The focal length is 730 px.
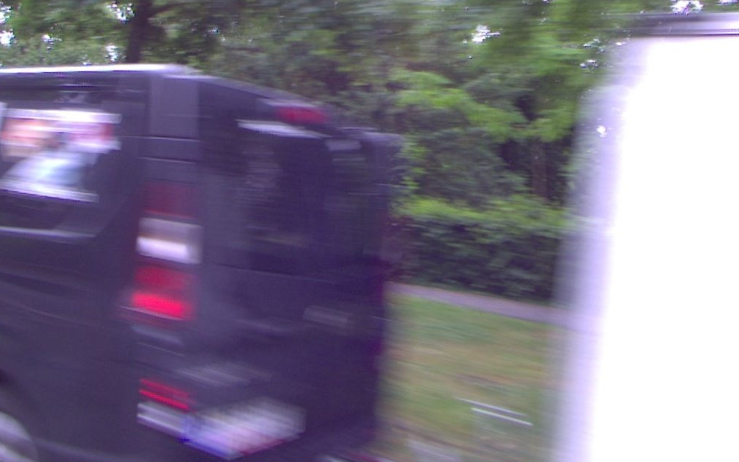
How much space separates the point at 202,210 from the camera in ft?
8.55

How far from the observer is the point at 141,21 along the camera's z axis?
10259 mm

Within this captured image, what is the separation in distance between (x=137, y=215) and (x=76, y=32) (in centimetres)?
1122

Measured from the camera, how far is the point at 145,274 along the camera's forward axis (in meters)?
2.48

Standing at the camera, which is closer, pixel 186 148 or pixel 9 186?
pixel 186 148

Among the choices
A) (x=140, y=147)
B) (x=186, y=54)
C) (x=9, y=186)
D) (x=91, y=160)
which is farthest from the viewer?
(x=186, y=54)

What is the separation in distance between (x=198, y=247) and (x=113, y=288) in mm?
315

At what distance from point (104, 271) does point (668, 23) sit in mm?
1950

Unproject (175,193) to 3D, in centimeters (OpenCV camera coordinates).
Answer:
(-67, -12, 249)

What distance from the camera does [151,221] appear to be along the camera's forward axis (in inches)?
99.7

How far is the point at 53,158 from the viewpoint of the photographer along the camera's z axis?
274cm

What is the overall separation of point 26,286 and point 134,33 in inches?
327

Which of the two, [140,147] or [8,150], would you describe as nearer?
[140,147]

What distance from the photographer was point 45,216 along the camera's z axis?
272cm

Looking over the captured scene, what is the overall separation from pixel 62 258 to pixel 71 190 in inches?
9.7

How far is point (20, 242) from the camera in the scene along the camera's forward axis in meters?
2.74

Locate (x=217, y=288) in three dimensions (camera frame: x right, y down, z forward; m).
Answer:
(-0.56, 0.20, 2.67)

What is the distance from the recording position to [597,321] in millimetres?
1765

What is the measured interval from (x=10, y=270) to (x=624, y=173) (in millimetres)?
2253

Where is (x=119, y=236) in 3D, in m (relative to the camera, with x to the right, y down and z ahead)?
(-0.86, 0.02, 2.50)

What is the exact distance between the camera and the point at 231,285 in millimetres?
2665

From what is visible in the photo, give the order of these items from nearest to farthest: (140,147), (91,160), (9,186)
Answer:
(140,147), (91,160), (9,186)

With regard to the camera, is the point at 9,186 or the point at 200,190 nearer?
the point at 200,190
